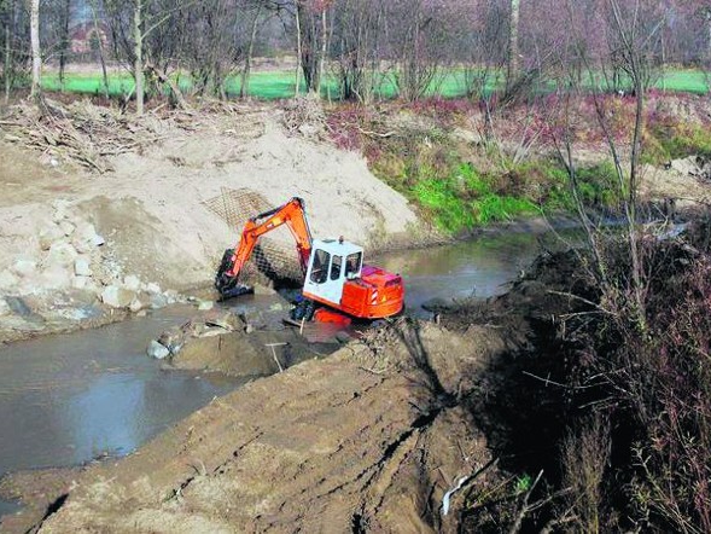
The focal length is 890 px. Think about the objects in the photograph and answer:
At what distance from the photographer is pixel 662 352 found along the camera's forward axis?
9.42 metres

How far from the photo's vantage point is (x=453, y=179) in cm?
3267

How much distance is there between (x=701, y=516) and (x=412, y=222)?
22273 millimetres

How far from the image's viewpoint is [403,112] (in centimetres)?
3521

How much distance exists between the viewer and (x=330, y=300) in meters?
19.4

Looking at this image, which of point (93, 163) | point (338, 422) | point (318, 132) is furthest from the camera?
point (318, 132)

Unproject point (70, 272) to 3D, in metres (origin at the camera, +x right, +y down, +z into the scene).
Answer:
(-6.72, 0.13, 21.04)

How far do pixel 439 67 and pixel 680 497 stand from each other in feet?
104

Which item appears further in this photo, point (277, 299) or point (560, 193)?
point (560, 193)

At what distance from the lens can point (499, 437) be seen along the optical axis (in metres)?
11.9

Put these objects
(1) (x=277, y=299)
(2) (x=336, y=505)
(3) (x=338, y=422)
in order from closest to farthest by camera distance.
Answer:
1. (2) (x=336, y=505)
2. (3) (x=338, y=422)
3. (1) (x=277, y=299)

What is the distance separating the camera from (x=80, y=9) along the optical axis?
39294 millimetres

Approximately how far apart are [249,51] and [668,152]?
749 inches

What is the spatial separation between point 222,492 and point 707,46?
39867mm

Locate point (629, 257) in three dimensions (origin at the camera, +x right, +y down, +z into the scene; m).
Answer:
(3.90, -0.13, 12.64)

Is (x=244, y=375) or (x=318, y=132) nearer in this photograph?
(x=244, y=375)

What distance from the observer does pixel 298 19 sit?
36671mm

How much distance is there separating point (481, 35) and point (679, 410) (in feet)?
99.6

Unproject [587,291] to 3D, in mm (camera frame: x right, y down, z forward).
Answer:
(3901, 416, 14961)

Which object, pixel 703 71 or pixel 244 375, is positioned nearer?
pixel 244 375

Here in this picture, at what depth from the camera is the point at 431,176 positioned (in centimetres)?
3242

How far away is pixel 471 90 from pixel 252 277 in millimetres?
18227

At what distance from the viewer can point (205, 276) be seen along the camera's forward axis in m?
23.4
